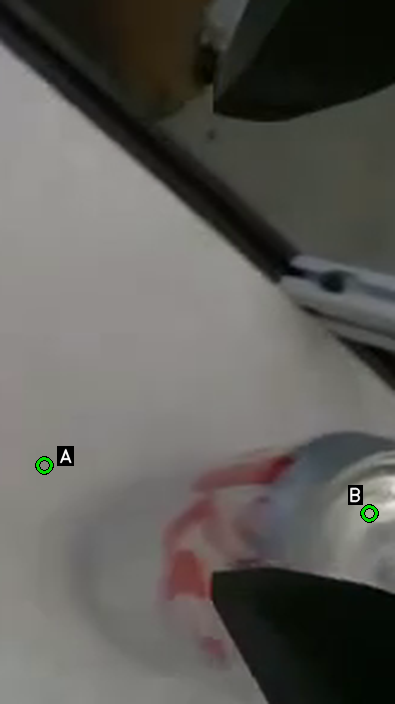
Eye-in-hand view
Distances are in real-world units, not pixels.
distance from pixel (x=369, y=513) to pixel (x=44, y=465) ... 129 millimetres.
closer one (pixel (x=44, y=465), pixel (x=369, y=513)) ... Pixel (x=369, y=513).
